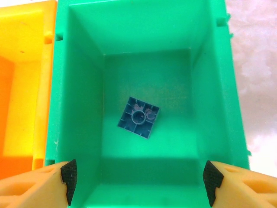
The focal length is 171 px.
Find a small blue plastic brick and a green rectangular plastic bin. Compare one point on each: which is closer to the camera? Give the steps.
Small blue plastic brick: pixel (138, 117), depth: about 17.4 cm
Green rectangular plastic bin: pixel (78, 86), depth: about 13.5 cm
Comparison: 13.5 < 17.4
Closer: green rectangular plastic bin
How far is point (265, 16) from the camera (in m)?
0.185
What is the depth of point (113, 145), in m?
0.181
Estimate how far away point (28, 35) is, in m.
0.160
